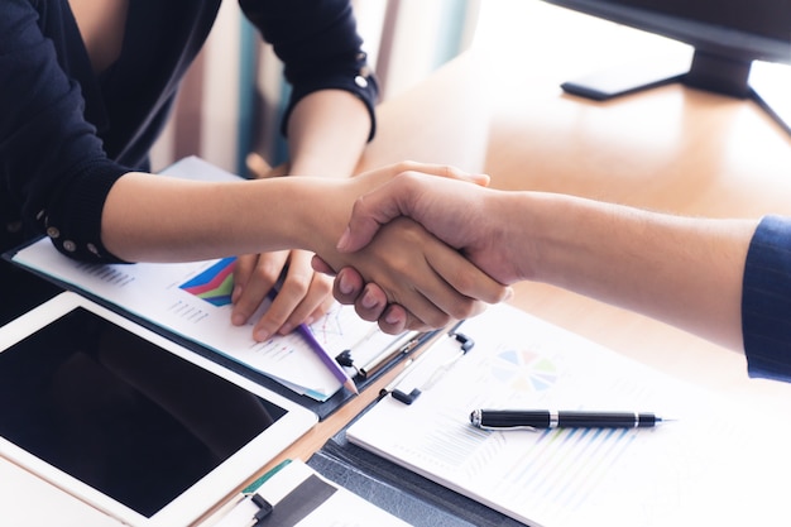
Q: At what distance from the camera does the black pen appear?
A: Approx. 934 mm
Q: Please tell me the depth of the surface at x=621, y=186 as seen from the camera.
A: Approx. 1253 mm
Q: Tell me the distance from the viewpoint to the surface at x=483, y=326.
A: Approx. 1029 mm
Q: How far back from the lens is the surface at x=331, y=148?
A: Approx. 1215 mm
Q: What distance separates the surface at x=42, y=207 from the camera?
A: Approx. 1057 mm
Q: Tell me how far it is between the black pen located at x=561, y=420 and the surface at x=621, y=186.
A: Approx. 377 mm
